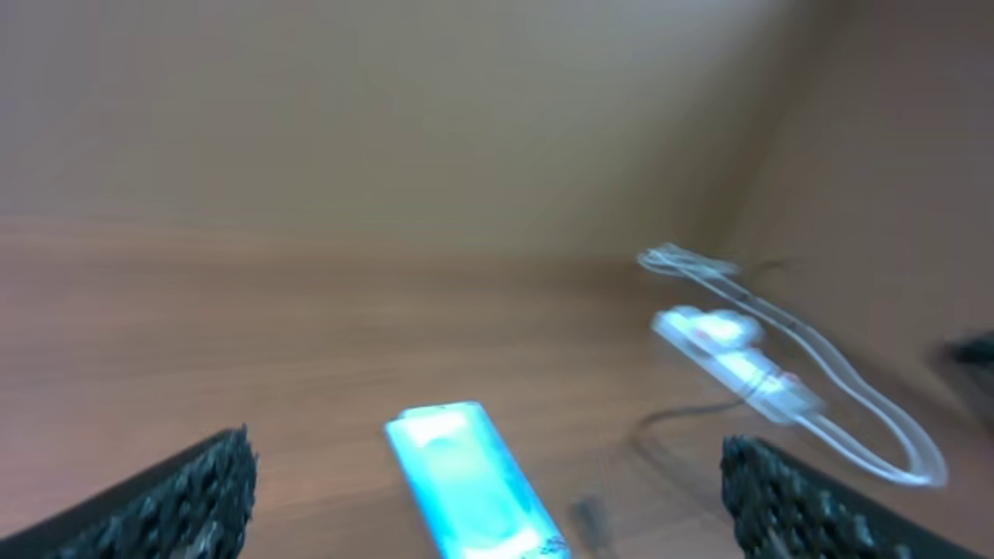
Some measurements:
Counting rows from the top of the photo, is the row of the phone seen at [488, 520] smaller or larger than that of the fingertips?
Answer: larger
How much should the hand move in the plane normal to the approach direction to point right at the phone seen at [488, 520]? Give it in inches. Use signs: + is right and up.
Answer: [-0.2, -8.3]
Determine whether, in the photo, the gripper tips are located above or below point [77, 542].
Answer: above
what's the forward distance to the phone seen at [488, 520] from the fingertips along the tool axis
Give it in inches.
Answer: 6.1
